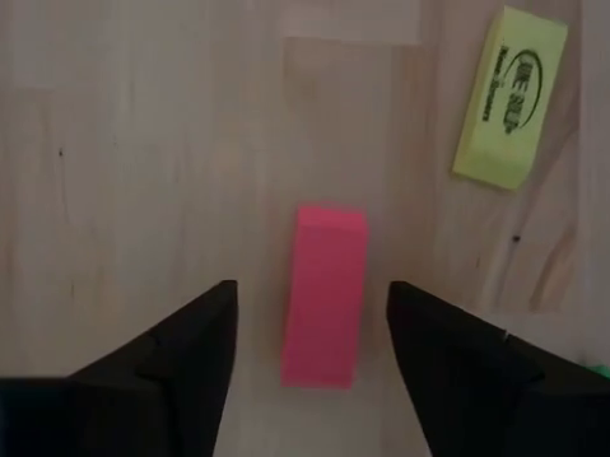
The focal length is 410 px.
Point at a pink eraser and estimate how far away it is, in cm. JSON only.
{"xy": [326, 295], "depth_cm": 11.1}
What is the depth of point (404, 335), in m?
0.095
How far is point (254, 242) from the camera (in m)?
0.117
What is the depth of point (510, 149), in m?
0.119
